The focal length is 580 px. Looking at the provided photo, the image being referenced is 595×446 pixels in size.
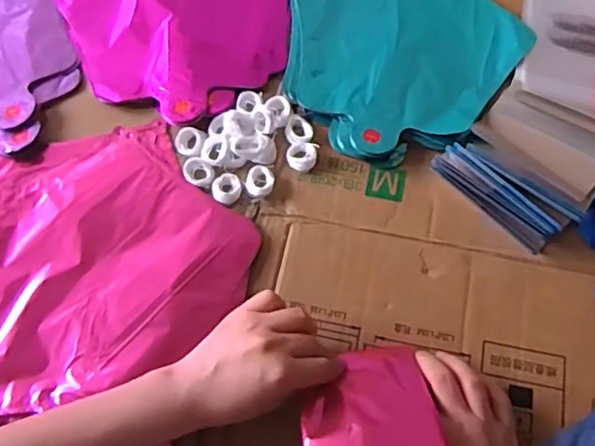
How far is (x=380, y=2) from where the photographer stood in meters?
0.607

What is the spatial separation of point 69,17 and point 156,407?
422 millimetres

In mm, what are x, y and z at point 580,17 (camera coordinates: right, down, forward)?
(294, -214, 601)

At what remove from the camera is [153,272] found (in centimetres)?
48.3

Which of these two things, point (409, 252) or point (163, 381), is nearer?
point (163, 381)

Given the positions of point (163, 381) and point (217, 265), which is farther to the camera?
point (217, 265)

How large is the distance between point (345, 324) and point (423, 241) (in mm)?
100

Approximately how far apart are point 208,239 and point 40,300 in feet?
0.473

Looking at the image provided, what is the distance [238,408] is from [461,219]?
0.823 ft

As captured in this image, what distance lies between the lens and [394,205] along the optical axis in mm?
520

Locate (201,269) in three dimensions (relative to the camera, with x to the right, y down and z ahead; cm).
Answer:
(-8.0, 3.9, 48.5)

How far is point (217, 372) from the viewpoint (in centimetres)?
40.5

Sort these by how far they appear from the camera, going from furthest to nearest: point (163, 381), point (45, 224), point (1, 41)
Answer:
point (1, 41) > point (45, 224) > point (163, 381)

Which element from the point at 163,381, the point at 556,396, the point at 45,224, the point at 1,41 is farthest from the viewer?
the point at 1,41

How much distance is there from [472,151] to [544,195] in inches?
2.80

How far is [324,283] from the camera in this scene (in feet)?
1.615

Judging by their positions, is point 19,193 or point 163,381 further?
point 19,193

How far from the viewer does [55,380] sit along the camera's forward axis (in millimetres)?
454

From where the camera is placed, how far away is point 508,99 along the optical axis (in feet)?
1.792

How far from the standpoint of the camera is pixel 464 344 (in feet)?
1.544

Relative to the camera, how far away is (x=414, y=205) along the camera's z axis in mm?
520

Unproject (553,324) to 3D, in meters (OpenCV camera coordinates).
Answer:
(0.211, 0.084, 0.477)

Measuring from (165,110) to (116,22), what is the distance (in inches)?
4.70
